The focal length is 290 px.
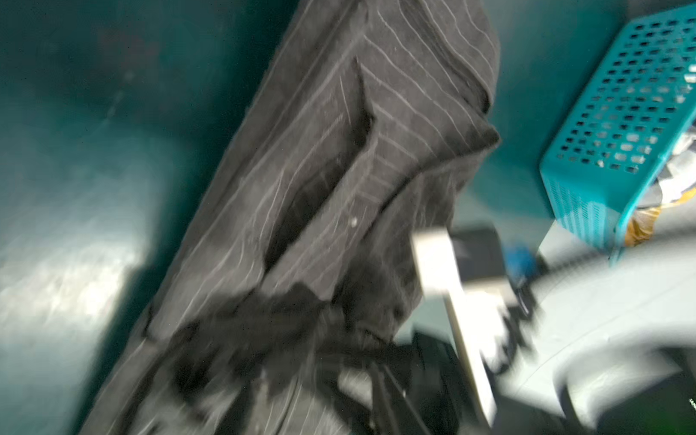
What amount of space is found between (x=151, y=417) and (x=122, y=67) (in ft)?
0.45

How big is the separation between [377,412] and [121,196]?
0.386ft

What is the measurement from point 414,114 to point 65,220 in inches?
7.27

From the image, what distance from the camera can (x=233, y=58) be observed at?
0.370 feet

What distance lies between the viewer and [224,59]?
4.36 inches

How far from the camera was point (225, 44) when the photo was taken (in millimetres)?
109

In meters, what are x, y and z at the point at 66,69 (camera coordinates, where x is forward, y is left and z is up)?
(0.082, 0.088, 0.043)

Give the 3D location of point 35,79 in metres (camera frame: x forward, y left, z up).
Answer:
(0.079, 0.095, 0.039)

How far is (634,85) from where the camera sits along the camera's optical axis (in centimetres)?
34.0

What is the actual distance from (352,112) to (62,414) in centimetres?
19.6

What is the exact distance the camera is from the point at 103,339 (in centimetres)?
11.9

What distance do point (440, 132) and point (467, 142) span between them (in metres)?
0.03

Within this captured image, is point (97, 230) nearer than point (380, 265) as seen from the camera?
Yes

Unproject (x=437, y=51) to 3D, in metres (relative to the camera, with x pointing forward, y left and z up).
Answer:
(0.183, -0.053, 0.094)

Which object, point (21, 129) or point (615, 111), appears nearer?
point (21, 129)

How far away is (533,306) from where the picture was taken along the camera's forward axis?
0.16 metres

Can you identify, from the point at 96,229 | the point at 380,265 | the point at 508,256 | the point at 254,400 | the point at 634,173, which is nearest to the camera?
the point at 254,400

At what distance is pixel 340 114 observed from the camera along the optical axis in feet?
0.49

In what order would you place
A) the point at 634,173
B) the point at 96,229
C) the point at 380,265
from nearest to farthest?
1. the point at 96,229
2. the point at 380,265
3. the point at 634,173

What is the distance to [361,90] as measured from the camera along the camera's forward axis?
0.498 ft

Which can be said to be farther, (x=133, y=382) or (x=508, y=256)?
(x=508, y=256)

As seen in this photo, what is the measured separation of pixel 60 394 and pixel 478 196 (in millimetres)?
346

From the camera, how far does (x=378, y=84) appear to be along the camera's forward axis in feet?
0.53
